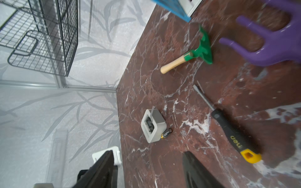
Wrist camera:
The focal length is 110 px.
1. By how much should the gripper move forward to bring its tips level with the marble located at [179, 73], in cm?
23.9 cm
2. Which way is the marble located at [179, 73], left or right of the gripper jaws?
right
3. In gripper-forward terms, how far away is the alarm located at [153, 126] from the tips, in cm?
21.5 cm
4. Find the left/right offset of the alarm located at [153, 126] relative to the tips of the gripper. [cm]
2.1 cm right
